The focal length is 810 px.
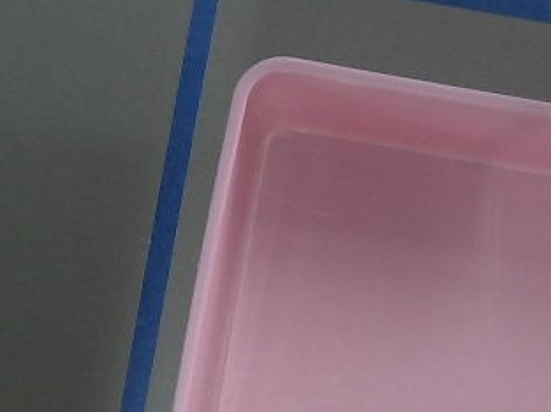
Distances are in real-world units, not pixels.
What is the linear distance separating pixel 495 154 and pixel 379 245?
5.8 centimetres

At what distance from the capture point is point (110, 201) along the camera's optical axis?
1.106 ft

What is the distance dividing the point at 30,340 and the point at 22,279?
1.02 inches

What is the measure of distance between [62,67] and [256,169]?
91 mm

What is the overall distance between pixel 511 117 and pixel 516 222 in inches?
3.86

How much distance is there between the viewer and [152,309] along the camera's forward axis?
338 millimetres

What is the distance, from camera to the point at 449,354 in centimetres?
33.5

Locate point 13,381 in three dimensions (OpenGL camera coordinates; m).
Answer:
(-0.109, -0.073, -0.337)

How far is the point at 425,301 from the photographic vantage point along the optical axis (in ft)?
1.099

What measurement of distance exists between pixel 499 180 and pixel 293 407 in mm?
125

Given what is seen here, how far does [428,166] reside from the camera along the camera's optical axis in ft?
1.097

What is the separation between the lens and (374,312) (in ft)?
1.098

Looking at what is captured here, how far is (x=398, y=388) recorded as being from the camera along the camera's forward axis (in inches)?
13.18

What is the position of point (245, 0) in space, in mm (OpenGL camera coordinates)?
(-12, 85, -338)

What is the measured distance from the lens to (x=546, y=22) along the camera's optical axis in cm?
33.9

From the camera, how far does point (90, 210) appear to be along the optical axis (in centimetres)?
33.7

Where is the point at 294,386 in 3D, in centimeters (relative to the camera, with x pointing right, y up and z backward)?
(0.8, -7.4, -33.4)

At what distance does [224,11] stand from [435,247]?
131mm
